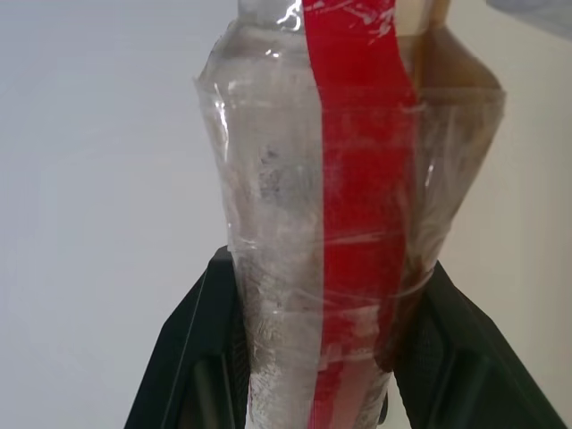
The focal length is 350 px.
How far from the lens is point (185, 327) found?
0.063 meters

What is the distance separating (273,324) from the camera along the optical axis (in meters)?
0.068

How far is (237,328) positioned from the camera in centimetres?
6.7

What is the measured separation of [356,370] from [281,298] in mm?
22

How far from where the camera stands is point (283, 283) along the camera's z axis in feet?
0.207

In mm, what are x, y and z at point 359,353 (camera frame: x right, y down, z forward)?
(14, 26, 68)

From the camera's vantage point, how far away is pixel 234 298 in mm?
67

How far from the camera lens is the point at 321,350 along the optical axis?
0.067 m

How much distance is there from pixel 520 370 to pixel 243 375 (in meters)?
0.052

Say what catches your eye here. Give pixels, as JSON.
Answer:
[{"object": "red label strip", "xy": [358, 179]}]

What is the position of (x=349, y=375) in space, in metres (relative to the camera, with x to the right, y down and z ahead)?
(0.013, 0.032, 0.071)

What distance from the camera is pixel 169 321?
0.064 metres

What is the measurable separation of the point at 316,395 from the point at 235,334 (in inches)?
0.94

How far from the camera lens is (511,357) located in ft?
0.211

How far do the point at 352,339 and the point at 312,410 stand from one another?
24 millimetres
